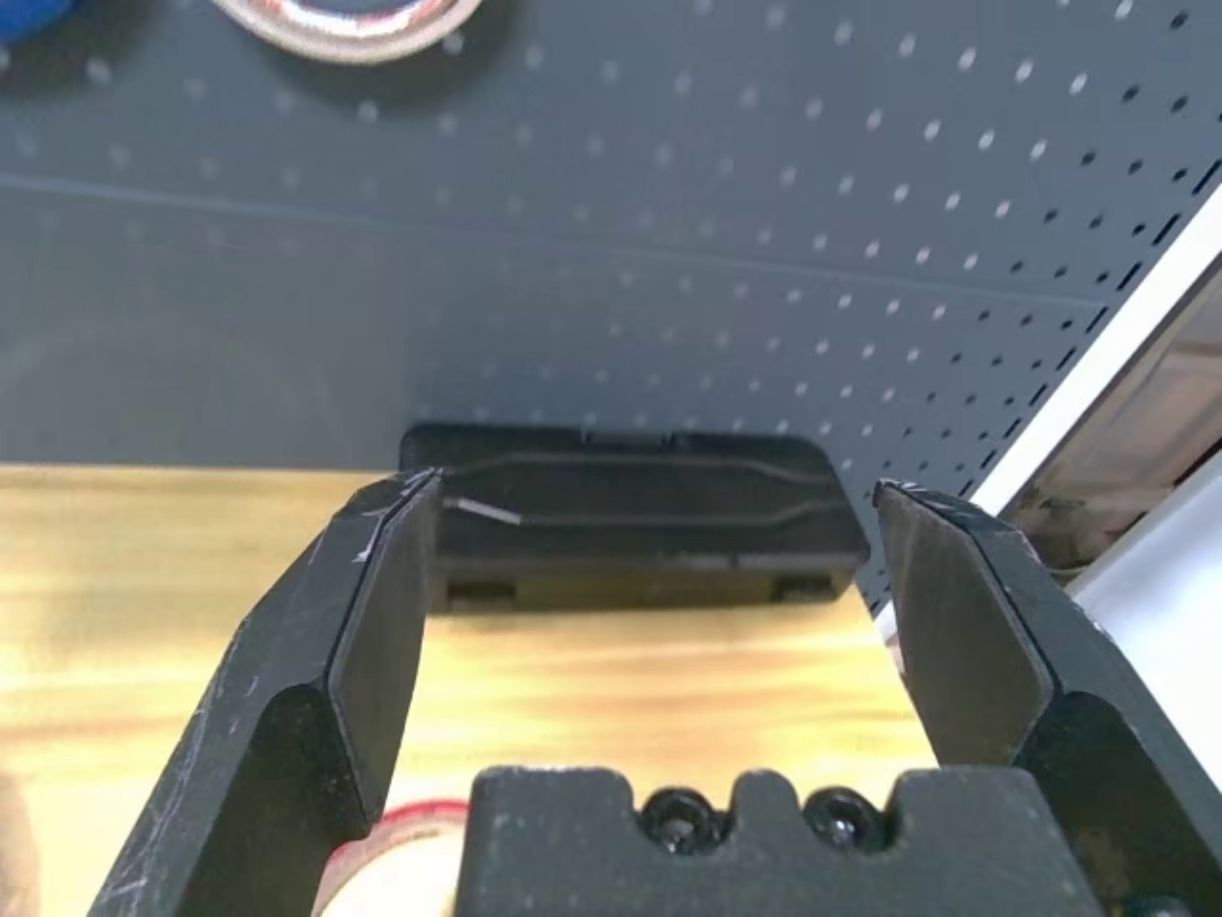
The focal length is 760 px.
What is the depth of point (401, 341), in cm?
30.6
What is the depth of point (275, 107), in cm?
23.7
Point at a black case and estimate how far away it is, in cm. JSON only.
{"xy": [558, 516], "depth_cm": 30.9}
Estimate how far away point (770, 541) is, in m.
0.33
